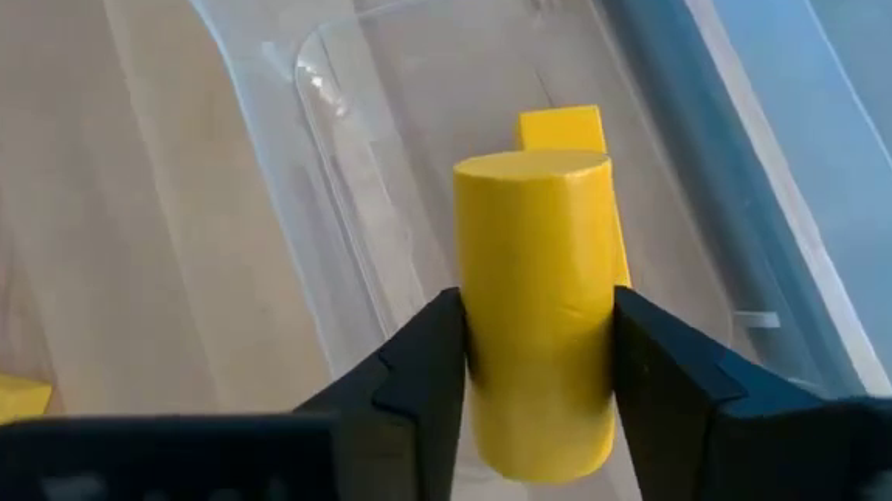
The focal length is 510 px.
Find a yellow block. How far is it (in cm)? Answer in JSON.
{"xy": [534, 208], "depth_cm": 8.2}
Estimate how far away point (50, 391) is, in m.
0.165
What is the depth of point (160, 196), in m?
0.180
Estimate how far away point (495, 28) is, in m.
0.201
